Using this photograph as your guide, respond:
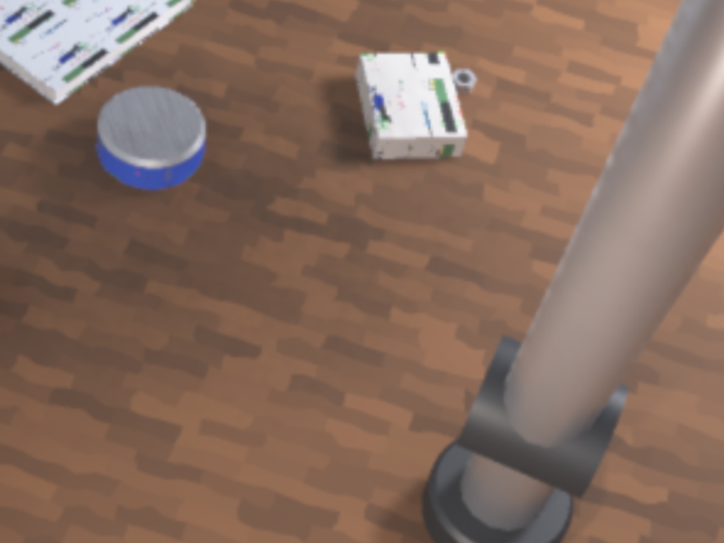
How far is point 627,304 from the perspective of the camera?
0.698 meters

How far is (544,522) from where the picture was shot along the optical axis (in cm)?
99.6

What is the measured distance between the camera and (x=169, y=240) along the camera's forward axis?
1129mm

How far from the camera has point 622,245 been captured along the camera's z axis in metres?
0.656

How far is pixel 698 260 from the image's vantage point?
26.27 inches

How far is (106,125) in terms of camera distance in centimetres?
114.1

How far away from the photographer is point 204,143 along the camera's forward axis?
1161mm
